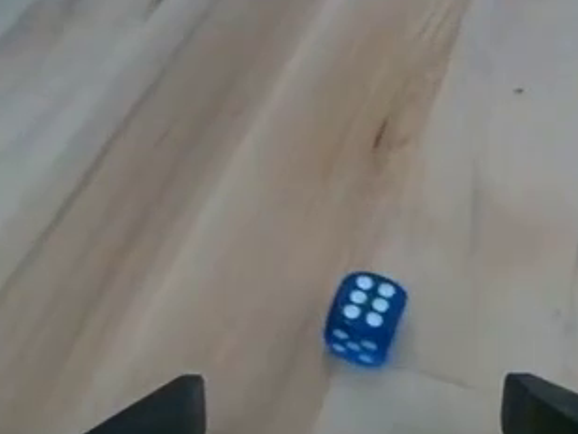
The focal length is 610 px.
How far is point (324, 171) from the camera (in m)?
0.15
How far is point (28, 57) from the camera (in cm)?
17.8
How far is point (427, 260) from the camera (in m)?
0.14
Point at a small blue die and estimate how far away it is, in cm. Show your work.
Location: (363, 317)
Opposite edges: (350, 363), (377, 276)
Span in pixels = √((377 − 350)² + (363 − 276)²) = 91 px
Physical span ≈ 1.9 cm
Depth = focal length × physical span / span in pixels = 610 × 1.9 / 91 = 12.7 cm
